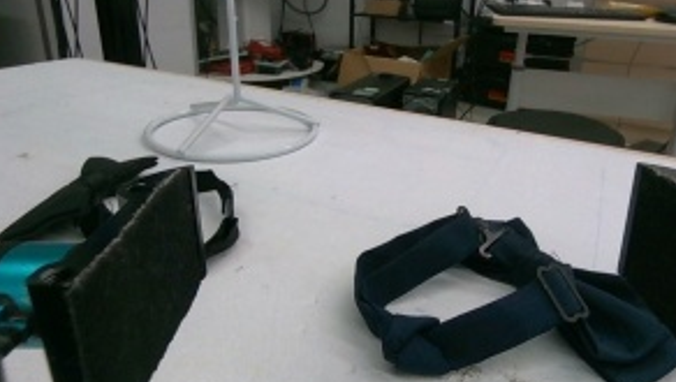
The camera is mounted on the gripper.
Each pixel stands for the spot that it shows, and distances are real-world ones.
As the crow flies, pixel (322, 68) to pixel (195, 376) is 323.4 cm.
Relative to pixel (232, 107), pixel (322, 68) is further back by 282.5 cm.
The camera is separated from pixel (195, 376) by 17.6 cm.
